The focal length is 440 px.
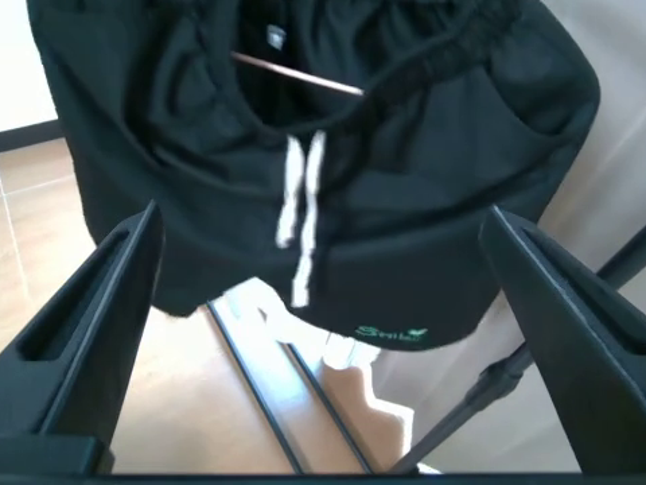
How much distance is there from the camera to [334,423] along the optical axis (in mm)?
1245

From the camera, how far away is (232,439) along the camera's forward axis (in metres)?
1.176

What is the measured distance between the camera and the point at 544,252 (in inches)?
4.80

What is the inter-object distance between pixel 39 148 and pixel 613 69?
80.98 inches

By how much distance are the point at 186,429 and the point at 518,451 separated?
2.705 ft

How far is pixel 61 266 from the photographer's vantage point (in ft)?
4.748

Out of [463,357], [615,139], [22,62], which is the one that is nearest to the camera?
[615,139]

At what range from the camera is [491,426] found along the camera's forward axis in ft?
3.018

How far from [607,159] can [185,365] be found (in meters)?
1.157

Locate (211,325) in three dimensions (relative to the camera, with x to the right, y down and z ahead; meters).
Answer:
(-0.361, 0.269, 1.385)

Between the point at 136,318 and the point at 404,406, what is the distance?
49.98 inches

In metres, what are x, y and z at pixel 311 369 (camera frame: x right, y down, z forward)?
(-0.037, 0.392, 1.336)

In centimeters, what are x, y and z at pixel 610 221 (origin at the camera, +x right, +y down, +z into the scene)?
(38.5, -2.8, 60.7)

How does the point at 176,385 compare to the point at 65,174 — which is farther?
the point at 65,174

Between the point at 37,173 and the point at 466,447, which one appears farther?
the point at 37,173

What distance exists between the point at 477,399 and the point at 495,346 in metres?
0.350

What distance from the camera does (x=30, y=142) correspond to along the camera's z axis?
1.812m

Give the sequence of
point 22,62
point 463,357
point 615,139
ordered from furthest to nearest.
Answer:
point 22,62, point 463,357, point 615,139

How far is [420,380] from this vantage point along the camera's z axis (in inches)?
45.38

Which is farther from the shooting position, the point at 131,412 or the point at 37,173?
the point at 37,173

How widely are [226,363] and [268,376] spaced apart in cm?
13.7

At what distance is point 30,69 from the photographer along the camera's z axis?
5.356 ft

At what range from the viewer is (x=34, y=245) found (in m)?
1.480
